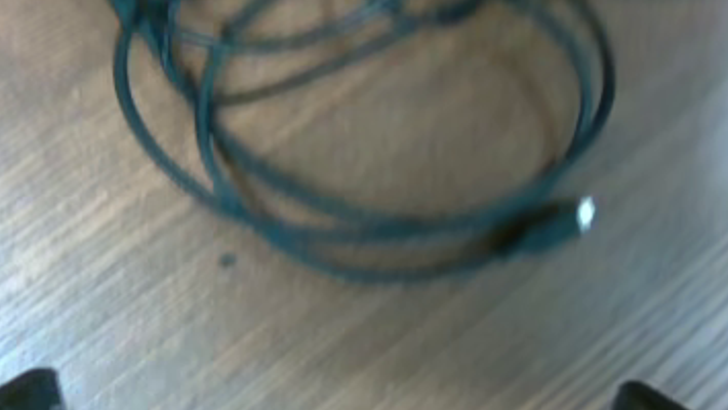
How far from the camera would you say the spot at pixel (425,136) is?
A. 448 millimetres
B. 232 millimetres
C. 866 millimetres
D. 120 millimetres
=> B
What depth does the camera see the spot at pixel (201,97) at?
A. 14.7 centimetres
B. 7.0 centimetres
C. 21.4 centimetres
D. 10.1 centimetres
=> C
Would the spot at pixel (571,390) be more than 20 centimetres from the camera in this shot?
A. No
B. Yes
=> B
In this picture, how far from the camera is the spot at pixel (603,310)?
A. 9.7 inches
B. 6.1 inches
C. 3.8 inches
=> A
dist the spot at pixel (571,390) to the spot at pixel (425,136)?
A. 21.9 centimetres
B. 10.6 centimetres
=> B
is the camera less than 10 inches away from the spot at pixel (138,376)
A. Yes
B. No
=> A
